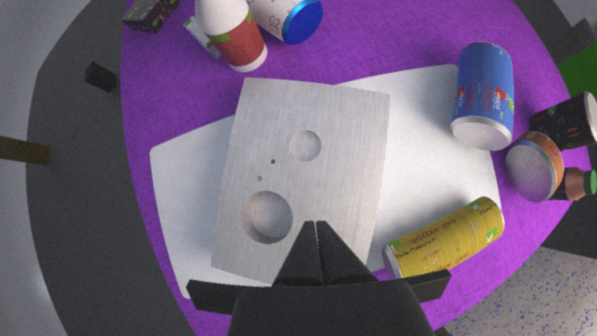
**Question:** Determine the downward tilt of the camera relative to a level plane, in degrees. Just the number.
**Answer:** 81

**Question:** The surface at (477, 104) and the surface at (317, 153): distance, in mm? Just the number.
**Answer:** 167

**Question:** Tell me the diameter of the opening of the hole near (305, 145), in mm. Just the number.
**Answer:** 29

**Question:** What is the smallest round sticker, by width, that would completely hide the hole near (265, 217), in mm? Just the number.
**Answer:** 50

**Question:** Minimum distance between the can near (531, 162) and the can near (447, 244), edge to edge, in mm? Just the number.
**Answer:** 69

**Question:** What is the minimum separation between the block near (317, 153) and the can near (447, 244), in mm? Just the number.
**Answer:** 16

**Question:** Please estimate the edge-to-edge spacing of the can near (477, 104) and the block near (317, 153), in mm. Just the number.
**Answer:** 73

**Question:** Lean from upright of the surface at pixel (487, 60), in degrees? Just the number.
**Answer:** 57

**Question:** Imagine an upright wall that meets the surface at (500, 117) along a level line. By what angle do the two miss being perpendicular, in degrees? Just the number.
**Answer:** 6

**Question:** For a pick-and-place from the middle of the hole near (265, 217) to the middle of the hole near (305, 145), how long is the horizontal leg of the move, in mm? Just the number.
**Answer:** 76

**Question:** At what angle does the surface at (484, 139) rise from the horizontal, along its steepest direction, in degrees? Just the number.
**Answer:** 90

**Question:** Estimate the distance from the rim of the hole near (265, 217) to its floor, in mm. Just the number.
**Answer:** 30

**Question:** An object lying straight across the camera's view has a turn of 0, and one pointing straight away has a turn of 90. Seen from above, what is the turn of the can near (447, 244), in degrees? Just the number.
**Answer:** 19

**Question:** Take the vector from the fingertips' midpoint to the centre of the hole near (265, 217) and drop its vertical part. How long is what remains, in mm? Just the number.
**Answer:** 48

